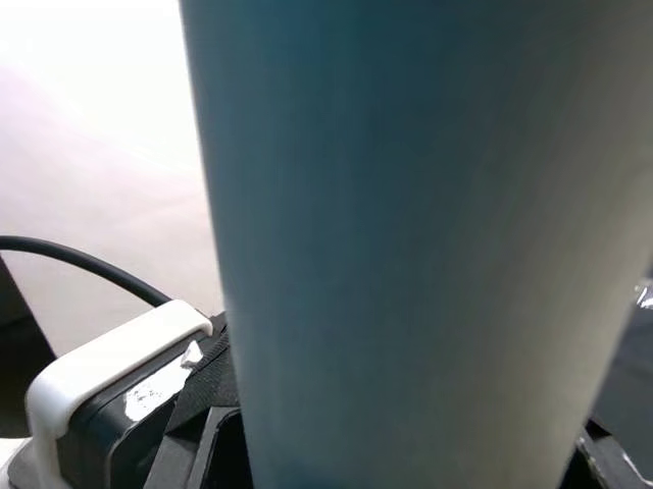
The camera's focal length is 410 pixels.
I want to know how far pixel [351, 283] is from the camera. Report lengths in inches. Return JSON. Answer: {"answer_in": 2}
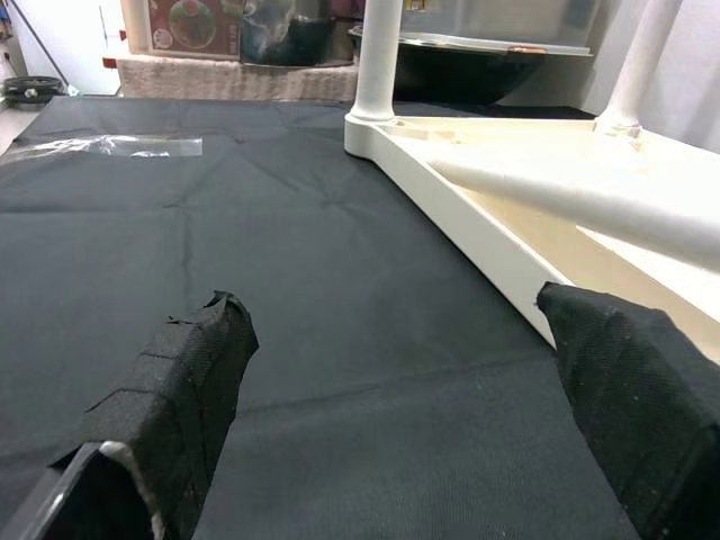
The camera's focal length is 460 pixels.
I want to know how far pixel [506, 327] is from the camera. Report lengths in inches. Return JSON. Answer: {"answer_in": 9}
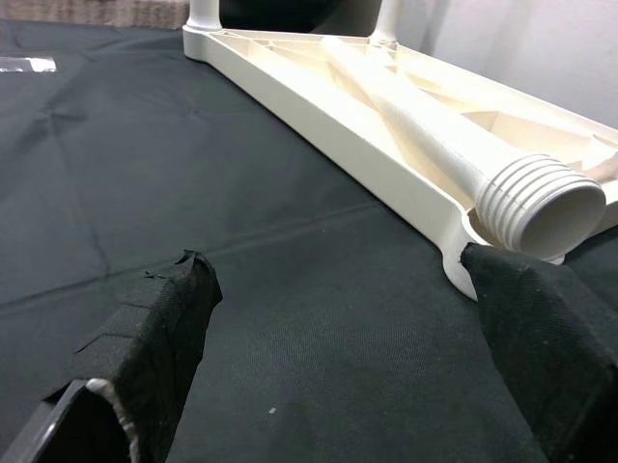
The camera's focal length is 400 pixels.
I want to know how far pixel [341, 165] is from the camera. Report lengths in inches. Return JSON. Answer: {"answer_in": 13}
